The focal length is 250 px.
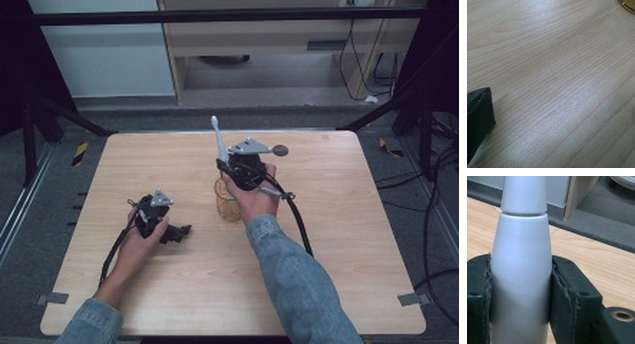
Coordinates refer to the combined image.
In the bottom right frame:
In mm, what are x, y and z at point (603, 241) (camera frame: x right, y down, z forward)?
(262, -99, 1390)

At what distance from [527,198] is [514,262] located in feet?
0.072

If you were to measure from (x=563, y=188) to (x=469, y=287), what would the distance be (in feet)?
4.563

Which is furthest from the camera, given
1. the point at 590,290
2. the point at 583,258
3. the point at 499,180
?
the point at 499,180

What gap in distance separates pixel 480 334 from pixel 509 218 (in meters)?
0.039

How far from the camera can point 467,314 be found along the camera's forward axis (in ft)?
0.234

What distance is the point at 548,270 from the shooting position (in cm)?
9.3

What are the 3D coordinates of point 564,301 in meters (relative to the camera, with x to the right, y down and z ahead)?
(0.004, 0.014, 0.083)

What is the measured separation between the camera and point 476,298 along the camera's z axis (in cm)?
7.1

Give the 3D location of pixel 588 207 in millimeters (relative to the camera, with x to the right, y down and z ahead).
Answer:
(219, -321, 1616)

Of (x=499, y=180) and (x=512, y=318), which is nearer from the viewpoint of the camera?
(x=512, y=318)

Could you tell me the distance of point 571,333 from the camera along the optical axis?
79 mm

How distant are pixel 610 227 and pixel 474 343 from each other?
4.803ft

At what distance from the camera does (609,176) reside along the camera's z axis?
6.457ft

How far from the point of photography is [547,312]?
9.8cm

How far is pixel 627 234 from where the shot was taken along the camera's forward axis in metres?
1.450

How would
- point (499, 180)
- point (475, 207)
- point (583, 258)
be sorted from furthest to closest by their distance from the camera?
point (499, 180)
point (475, 207)
point (583, 258)

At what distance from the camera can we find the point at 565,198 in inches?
56.69

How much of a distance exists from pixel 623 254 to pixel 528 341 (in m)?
0.309

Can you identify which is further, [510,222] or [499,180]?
[499,180]

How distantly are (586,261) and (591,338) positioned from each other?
28.5cm

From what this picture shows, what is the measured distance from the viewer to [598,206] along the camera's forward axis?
1.641m

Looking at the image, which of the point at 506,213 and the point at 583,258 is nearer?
the point at 506,213
